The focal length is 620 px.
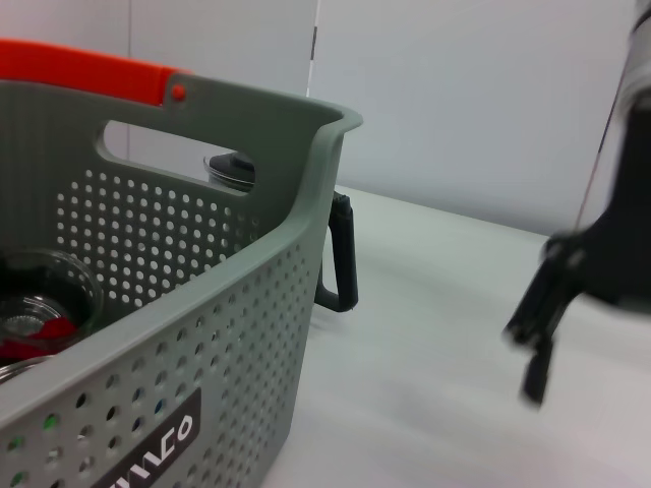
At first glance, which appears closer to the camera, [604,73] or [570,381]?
[570,381]

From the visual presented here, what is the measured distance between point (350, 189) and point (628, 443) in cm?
54.2

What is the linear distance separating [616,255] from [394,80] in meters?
0.581

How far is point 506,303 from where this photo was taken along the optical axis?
0.593 m

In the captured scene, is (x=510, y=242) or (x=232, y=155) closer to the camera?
(x=232, y=155)

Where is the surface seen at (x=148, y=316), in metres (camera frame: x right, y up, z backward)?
(-0.046, -0.019, -0.169)

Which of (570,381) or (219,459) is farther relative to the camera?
(570,381)

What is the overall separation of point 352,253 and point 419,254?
22.7cm

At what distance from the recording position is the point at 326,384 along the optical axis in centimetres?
43.0

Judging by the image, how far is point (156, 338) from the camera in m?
0.181

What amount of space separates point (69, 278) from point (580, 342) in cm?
41.5

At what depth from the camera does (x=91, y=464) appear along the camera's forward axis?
6.63 inches

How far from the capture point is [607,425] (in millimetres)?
430

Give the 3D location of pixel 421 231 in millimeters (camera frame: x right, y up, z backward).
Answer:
(125, 21, -756)

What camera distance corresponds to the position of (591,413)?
44.2cm

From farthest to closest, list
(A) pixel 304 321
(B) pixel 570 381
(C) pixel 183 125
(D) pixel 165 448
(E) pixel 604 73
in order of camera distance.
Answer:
(E) pixel 604 73, (B) pixel 570 381, (C) pixel 183 125, (A) pixel 304 321, (D) pixel 165 448

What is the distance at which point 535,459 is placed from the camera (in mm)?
388

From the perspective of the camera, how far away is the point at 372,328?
512mm

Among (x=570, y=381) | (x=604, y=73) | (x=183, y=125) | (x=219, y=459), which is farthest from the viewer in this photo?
(x=604, y=73)

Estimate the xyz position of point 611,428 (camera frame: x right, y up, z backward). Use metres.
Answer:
(0.200, -0.124, -0.429)

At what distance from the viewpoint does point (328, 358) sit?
461 mm

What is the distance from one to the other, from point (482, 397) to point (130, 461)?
31.2 cm

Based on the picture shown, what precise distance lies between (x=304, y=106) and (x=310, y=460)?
0.658ft
